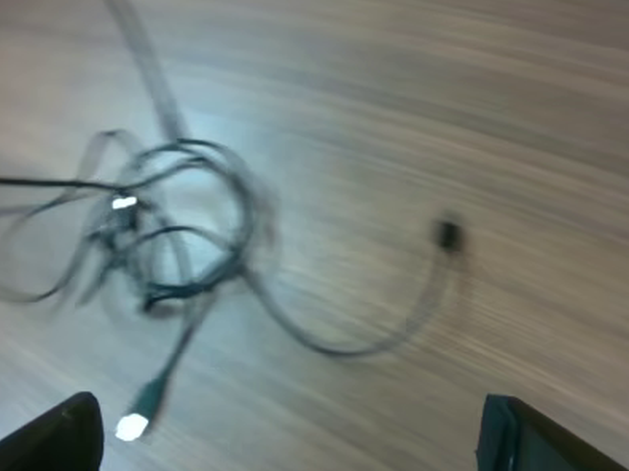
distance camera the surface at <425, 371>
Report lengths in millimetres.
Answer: 336 mm.
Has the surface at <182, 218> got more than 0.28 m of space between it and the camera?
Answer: Yes.
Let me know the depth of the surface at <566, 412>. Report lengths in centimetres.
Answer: 31.1 cm.
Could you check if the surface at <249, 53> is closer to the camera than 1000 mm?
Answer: Yes.
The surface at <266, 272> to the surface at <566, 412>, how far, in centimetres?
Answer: 21.3 cm.
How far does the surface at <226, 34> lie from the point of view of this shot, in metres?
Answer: 0.457 m.
